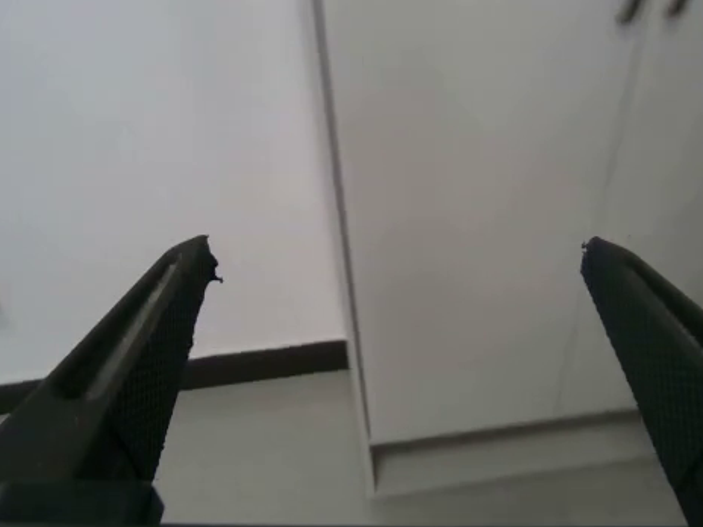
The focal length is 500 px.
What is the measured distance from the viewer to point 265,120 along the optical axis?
0.57m

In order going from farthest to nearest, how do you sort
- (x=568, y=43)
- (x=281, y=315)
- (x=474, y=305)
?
1. (x=281, y=315)
2. (x=474, y=305)
3. (x=568, y=43)

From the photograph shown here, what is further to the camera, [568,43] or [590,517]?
[590,517]

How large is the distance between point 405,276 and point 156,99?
0.35m

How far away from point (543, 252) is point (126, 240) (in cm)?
49.5

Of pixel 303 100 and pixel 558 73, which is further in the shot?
pixel 303 100

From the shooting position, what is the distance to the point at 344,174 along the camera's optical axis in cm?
35.6

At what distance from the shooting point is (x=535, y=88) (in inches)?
13.41

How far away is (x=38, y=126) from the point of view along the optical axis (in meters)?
0.55

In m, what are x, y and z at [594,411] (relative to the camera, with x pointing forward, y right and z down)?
(0.564, 0.283, 0.172)

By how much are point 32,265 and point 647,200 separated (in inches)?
27.27

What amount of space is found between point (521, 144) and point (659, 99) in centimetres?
10.4

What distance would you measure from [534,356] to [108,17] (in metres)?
0.55

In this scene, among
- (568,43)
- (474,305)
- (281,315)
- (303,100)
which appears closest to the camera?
(568,43)

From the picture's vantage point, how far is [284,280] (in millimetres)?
679

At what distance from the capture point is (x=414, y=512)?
0.60 m

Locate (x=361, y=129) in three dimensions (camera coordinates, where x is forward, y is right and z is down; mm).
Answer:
(341, 7, -92)

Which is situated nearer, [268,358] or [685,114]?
[685,114]

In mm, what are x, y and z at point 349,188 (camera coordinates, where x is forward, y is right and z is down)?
(363, -2, -55)

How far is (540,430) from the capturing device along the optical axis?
650mm

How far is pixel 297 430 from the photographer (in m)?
0.69

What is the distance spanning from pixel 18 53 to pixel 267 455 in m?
0.55

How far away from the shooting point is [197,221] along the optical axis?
62.3cm
